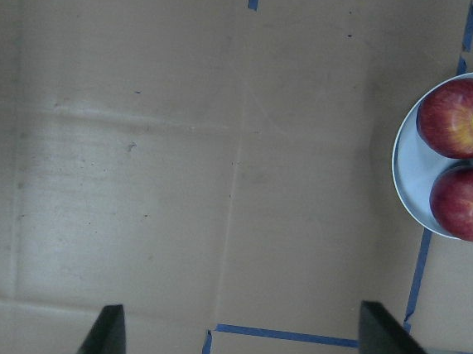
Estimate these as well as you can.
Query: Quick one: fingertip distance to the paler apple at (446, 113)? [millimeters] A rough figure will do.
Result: Estimated at 308 millimetres.
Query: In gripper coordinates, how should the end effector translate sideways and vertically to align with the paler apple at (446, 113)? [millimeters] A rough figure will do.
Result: Shift 206 millimetres to the right and 91 millimetres up.
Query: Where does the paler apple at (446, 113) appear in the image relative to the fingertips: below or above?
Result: In the image, the paler apple at (446, 113) is above the fingertips.
